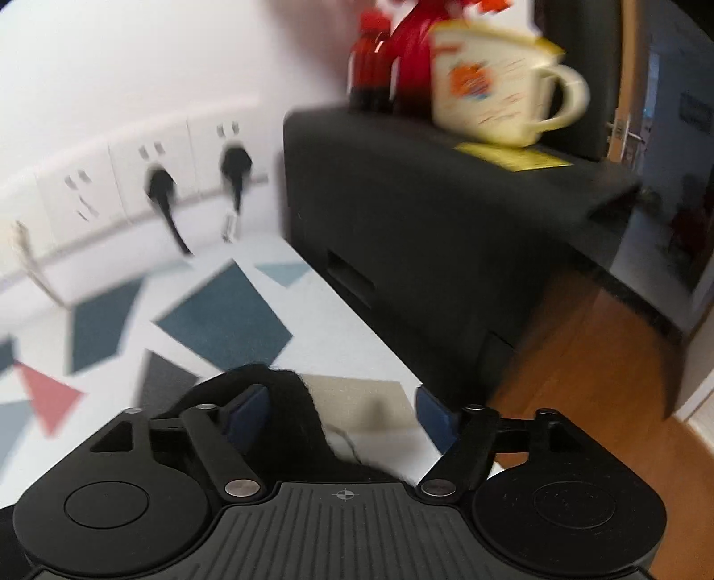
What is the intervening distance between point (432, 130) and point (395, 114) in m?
0.066

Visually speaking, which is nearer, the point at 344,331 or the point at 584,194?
the point at 584,194

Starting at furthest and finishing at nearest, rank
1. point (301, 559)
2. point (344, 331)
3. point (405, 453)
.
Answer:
point (344, 331) → point (405, 453) → point (301, 559)

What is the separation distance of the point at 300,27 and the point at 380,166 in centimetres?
23.7

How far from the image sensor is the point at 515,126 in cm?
17.6

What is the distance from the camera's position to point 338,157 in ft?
0.808

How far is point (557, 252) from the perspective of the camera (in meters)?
0.133

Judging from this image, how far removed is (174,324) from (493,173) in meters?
0.265

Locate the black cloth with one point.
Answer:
(276,401)

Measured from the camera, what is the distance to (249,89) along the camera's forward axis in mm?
291

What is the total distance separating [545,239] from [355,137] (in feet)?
0.514

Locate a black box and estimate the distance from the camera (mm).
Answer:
[424, 232], 201 mm

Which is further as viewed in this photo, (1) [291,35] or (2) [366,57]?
(1) [291,35]

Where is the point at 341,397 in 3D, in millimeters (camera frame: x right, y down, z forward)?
(1, 56, 214)

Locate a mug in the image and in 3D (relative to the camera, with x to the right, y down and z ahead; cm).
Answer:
(495, 84), at (10.0, -14.5, 16.0)

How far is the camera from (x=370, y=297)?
0.284 m

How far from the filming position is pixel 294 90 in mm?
316

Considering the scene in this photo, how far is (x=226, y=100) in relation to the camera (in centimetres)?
28.5

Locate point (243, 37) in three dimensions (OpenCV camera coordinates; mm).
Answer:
(-100, -286, 249)

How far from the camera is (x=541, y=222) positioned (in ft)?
0.438
